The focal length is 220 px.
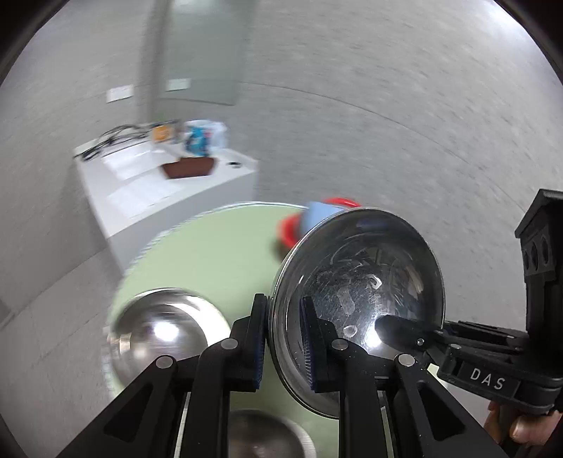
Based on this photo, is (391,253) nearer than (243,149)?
Yes

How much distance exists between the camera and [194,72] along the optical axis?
0.772 metres

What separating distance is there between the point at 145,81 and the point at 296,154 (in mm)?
1086

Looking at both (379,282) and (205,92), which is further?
(205,92)

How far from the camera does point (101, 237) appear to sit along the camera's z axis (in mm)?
1145

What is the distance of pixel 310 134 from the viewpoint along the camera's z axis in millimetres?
640

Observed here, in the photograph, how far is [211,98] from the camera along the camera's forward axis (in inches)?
31.45

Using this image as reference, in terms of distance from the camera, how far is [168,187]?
703mm

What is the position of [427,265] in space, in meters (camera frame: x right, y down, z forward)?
(0.118, 0.018, 0.147)

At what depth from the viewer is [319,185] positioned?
2.342 feet

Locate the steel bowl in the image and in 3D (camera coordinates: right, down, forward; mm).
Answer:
(358,299), at (58, 42, 152)

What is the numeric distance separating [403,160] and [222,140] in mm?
740

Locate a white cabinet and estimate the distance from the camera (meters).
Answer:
(170, 214), 0.628 meters

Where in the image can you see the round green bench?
(210, 254)

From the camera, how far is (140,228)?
1.812 feet

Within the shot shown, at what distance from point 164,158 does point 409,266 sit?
3.623 ft

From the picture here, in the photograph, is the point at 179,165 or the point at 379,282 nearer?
the point at 379,282

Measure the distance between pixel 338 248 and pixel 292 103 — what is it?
2.182 ft

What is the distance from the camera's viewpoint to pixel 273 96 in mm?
638

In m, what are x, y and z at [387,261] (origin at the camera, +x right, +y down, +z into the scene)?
(0.081, 0.013, 0.152)
